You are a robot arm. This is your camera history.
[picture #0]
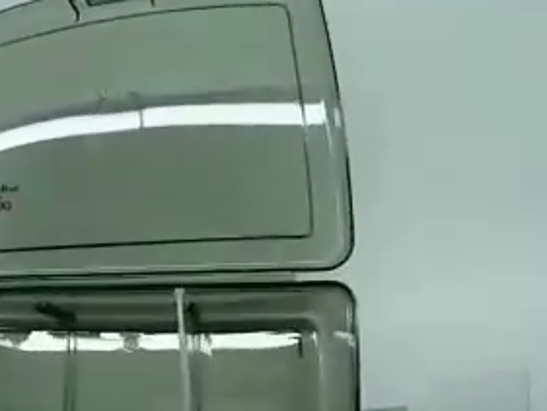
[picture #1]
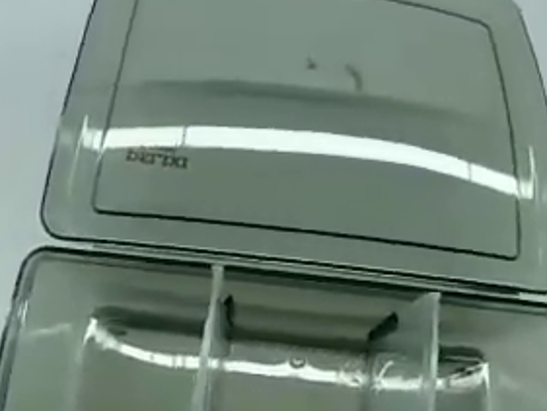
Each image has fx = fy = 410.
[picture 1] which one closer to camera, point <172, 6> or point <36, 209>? point <172, 6>
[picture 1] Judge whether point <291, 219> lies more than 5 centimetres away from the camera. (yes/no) yes
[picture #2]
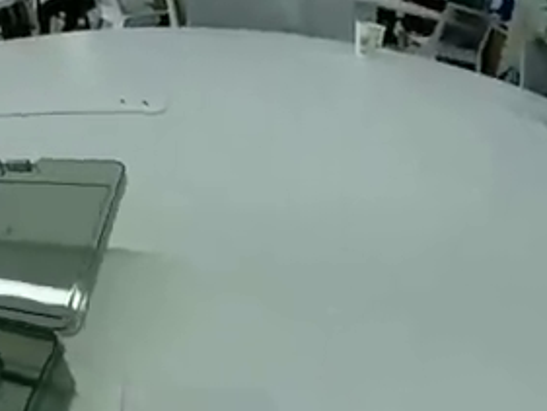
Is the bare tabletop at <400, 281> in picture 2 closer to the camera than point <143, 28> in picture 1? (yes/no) no
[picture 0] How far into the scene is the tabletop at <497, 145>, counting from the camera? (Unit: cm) about 20.9 centimetres
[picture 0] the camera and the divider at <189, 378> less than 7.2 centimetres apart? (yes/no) no
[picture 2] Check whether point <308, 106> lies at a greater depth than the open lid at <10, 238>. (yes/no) yes
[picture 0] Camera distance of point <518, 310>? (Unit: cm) about 17.0 centimetres
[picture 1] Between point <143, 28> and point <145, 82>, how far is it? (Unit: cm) about 2.3 centimetres
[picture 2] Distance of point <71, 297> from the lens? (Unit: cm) about 18.6 centimetres
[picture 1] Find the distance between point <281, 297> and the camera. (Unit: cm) about 11.1 centimetres
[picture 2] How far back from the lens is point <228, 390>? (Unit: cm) about 20.7 centimetres
